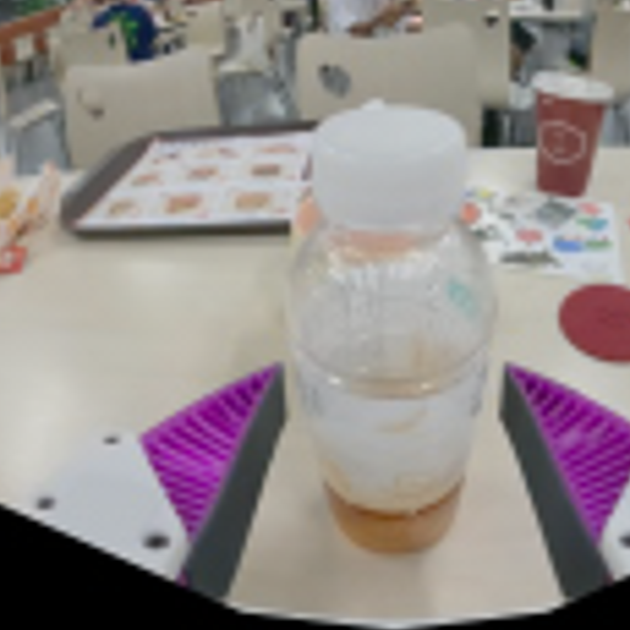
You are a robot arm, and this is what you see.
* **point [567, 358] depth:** 12.0 in.
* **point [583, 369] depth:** 11.6 in.
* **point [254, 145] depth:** 25.8 in.
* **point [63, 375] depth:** 13.6 in.
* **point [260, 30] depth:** 98.2 in.
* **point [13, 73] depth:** 207.0 in.
